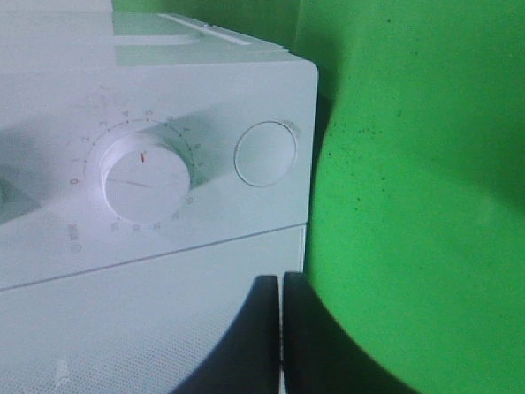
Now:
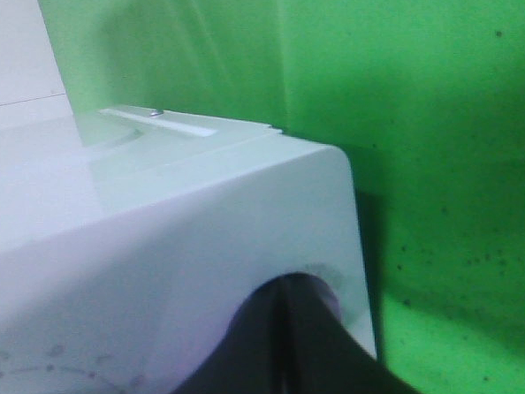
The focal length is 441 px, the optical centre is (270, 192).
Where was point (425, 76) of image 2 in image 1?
[362, 37]
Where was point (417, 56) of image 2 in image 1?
[361, 26]
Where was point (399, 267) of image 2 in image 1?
[331, 136]
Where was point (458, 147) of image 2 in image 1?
[366, 74]
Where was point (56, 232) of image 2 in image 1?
[183, 66]
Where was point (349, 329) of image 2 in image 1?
[298, 159]
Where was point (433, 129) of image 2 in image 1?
[360, 64]
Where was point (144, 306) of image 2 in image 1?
[211, 111]
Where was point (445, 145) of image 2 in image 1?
[362, 72]
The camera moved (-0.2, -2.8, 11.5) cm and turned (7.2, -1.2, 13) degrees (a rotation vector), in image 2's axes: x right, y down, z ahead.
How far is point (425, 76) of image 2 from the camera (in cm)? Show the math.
In image 1: (362, 37)
Lens distortion: small
Corrected for the turn = (362, 37) rotated by (-7.2, 1.2, -13) degrees = (338, 79)
Parallax in x = 338 - 425 = -87 px
Pixels from centre = 338 - 270 = 68 px
Depth = (focal length * move right - pixels from centre * move ahead) / parallax = (441 * (-0.2) - 68 * 11.5) / (-87) = (-88.2 - 782) / (-87) = -870.2 / (-87) = 10.0 cm
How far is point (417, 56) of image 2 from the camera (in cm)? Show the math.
In image 1: (361, 26)
Lens distortion: small
Corrected for the turn = (361, 26) rotated by (-7.2, 1.2, -13) degrees = (335, 69)
Parallax in x = 335 - 417 = -82 px
Pixels from centre = 335 - 270 = 65 px
Depth = (focal length * move right - pixels from centre * move ahead) / parallax = (441 * (-0.2) - 65 * 11.5) / (-82) = (-88.2 - 747.5) / (-82) = -835.7 / (-82) = 10.2 cm
